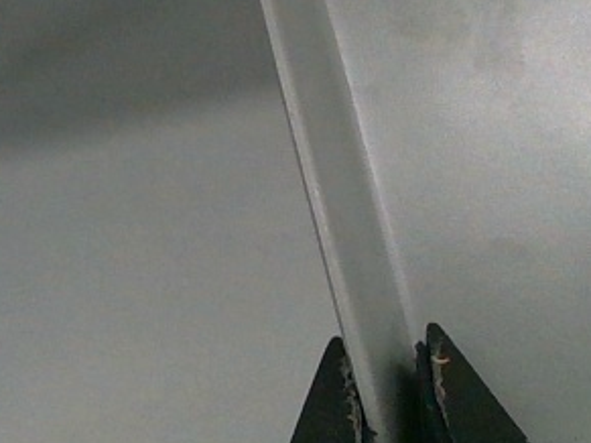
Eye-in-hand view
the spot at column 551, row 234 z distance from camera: 11 cm.
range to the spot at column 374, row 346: 10 cm.
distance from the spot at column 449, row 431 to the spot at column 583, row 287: 4 cm.
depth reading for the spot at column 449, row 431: 8 cm.
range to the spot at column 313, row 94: 11 cm.
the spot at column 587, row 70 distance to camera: 11 cm.
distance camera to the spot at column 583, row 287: 10 cm.
